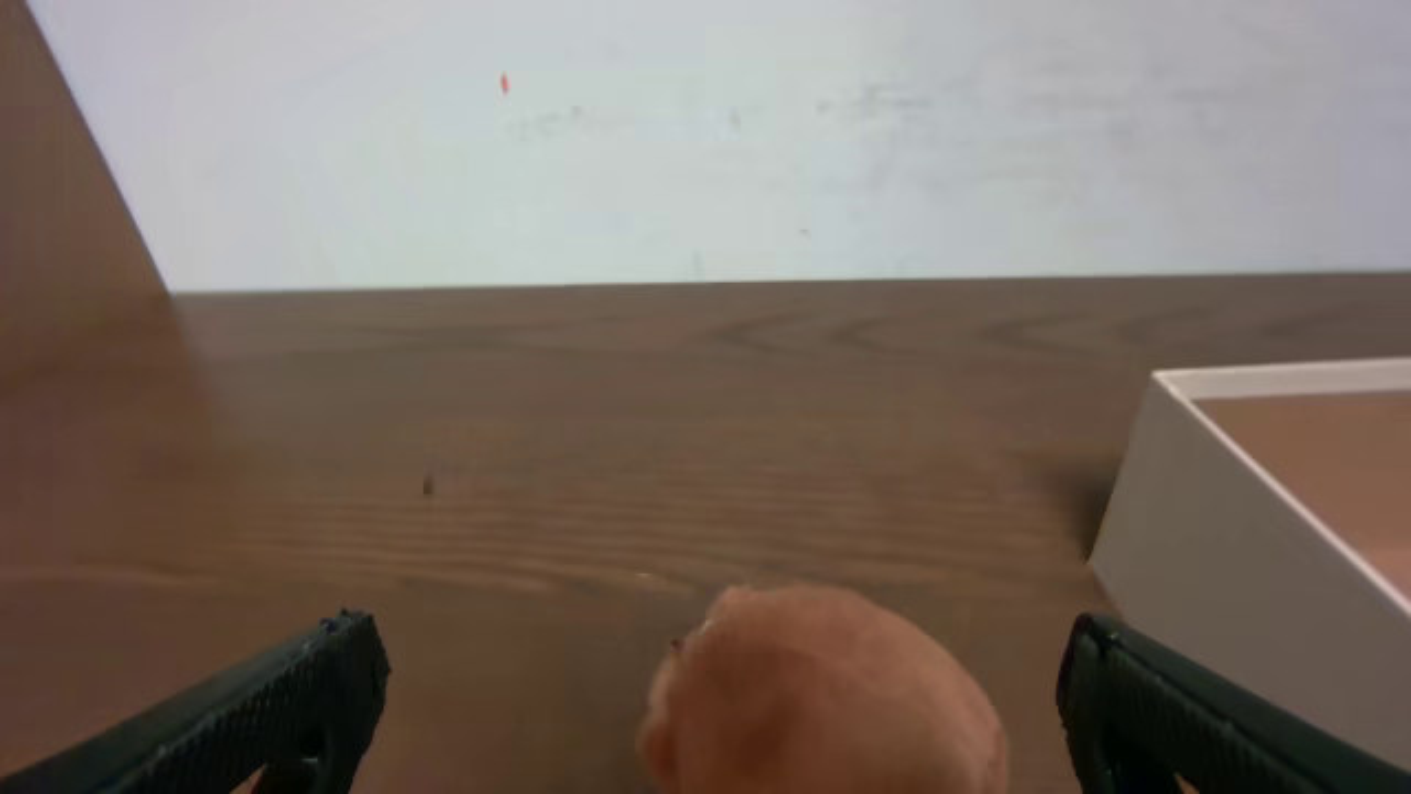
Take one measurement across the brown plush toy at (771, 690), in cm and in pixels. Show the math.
Actual size ~ 9.8 cm
Endpoints: (651, 690), (979, 690)
Size in pixels = 979 - 651 = 328 px
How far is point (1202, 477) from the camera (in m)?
0.252
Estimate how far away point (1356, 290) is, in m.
0.558
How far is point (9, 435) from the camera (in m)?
0.463
